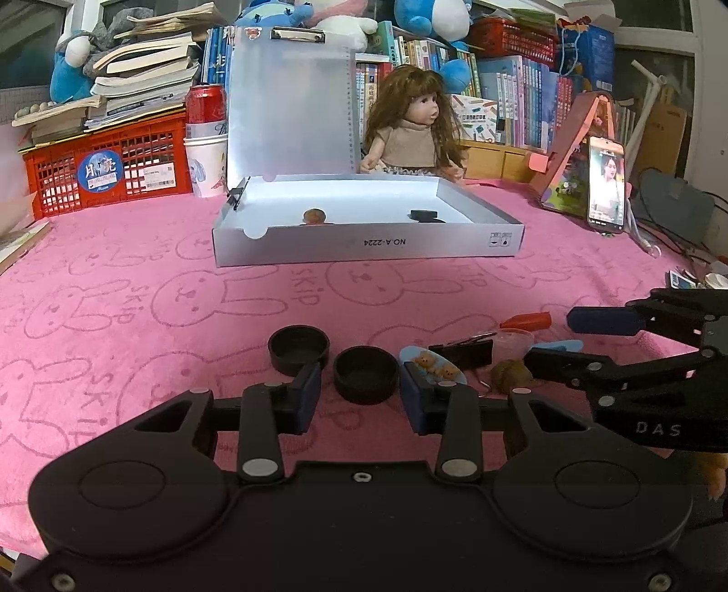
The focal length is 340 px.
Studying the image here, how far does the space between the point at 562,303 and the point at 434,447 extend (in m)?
0.192

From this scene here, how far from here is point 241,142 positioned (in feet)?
1.570

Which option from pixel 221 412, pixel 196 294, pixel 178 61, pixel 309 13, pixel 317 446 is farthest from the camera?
pixel 309 13

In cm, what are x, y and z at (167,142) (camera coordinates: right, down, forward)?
(-33.2, -24.5, 47.3)

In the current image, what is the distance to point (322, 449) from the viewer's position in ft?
0.449

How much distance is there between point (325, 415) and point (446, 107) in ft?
1.846

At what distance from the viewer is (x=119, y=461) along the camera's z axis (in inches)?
1.98

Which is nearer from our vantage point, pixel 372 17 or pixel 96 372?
pixel 96 372

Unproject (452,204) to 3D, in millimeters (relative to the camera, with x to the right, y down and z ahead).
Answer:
(130, -117, 466)

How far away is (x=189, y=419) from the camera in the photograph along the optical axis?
2.84 inches

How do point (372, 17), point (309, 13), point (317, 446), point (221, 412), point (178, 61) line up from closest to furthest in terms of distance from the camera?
point (221, 412)
point (317, 446)
point (178, 61)
point (309, 13)
point (372, 17)

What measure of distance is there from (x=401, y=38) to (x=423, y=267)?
56.3 centimetres

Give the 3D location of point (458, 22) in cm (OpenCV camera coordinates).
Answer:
(21.5, -58.6, 56.3)

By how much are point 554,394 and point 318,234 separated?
0.697 feet

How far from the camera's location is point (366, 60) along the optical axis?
532 millimetres

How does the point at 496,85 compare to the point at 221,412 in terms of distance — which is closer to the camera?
the point at 221,412

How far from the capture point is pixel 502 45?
0.588 meters

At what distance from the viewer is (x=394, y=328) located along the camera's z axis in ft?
0.714

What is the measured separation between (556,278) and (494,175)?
45.6cm

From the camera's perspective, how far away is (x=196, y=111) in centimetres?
41.3

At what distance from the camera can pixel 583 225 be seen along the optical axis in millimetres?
489

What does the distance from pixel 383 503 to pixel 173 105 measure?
1.927 feet

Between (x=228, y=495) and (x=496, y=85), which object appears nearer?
(x=228, y=495)
